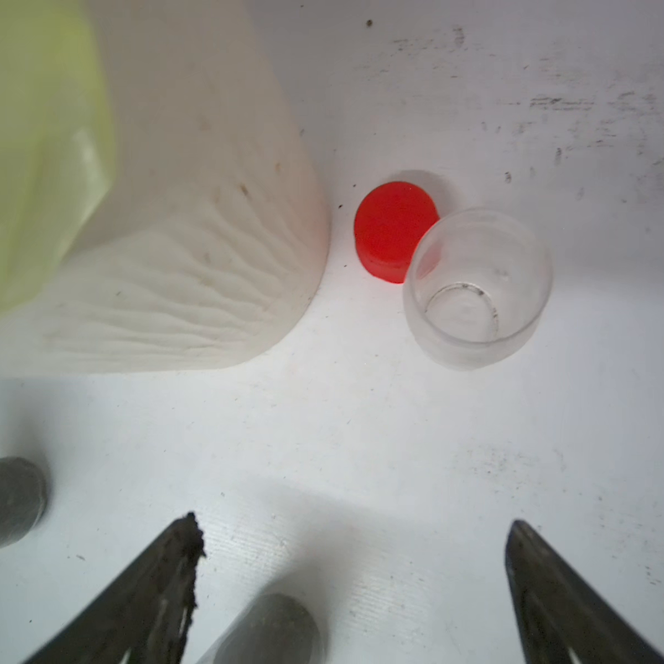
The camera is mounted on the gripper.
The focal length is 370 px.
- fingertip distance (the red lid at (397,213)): 23.2cm
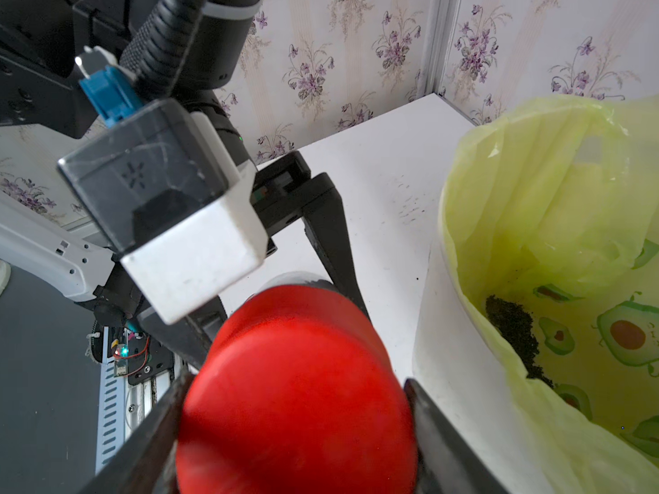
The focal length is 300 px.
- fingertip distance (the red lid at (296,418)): 1.8cm
